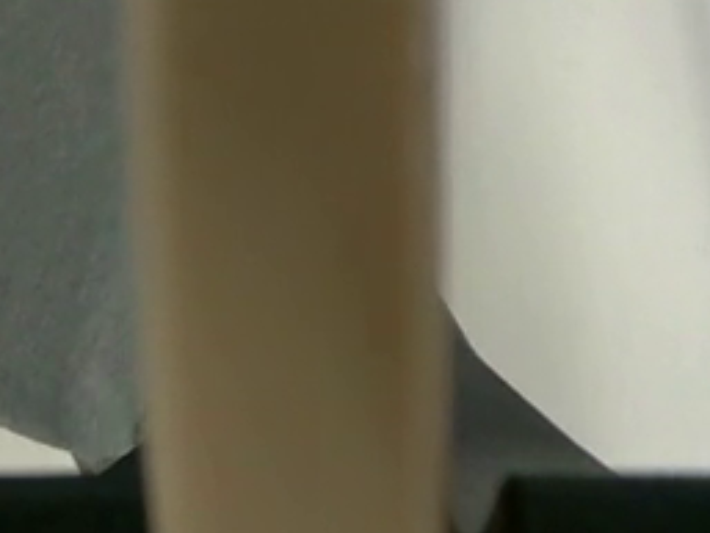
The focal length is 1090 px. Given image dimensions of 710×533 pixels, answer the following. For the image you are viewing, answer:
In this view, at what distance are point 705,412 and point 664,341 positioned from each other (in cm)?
3.7

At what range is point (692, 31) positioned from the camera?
21.24 inches

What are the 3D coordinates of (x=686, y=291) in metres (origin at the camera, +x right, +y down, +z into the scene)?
(0.156, 0.011, 0.511)

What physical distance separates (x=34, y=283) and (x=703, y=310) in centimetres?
30.2

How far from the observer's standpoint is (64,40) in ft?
1.377

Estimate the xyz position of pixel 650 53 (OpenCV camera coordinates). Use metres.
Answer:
(0.150, -0.108, 0.540)

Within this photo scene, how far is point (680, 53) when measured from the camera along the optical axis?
0.537m

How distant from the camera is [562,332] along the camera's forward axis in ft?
1.692

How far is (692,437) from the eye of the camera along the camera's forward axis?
1.629 feet

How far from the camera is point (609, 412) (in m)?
0.504

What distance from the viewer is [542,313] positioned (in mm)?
519

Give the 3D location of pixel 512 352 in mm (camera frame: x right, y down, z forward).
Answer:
(74, 40, 517)

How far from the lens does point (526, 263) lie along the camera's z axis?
525mm

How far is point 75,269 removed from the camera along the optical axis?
473 mm
